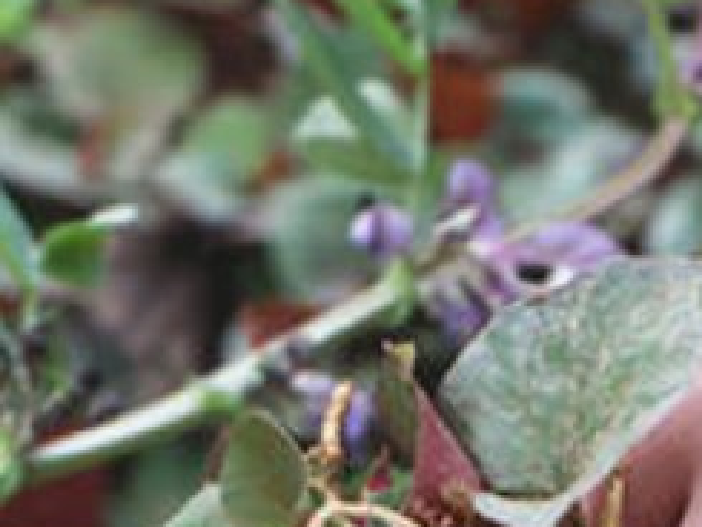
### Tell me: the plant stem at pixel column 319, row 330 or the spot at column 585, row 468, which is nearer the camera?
The spot at column 585, row 468

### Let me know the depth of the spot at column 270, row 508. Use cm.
Approx. 68.3 centimetres

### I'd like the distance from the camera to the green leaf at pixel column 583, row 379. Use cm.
Approx. 68.2 centimetres

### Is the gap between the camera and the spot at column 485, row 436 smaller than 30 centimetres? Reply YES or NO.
NO

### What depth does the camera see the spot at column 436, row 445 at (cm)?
Approx. 68.4 centimetres

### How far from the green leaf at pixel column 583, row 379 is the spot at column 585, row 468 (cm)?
Approx. 1.5 centimetres

